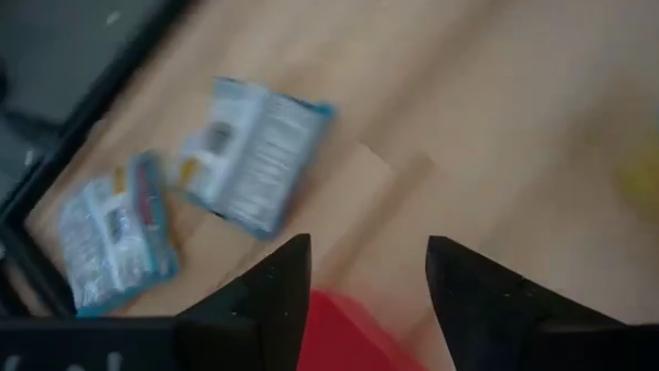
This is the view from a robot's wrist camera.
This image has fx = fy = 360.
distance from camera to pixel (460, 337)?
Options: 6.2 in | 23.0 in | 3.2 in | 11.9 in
3.2 in
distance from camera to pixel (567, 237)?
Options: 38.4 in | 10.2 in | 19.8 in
10.2 in
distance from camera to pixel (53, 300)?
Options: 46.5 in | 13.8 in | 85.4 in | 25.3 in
13.8 in
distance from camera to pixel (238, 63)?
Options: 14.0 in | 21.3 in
14.0 in
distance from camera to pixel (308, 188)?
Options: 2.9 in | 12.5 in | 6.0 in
12.5 in
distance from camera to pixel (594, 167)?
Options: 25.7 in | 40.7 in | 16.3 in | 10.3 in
10.3 in
